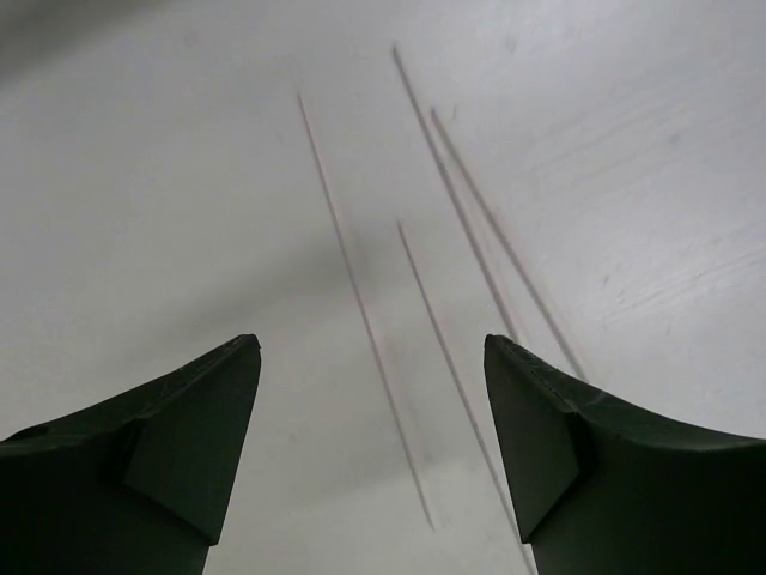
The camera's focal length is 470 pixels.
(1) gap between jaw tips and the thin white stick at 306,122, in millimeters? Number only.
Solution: 109
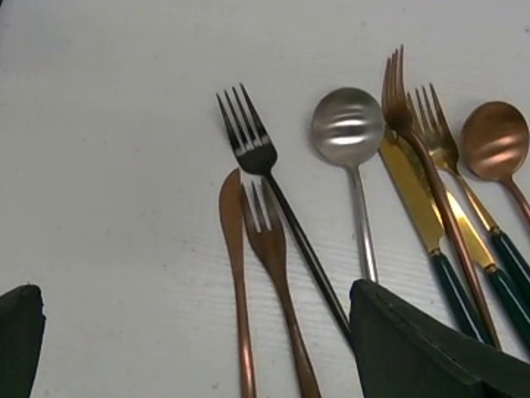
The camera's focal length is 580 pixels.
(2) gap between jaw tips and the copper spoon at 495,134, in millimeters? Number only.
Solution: 299
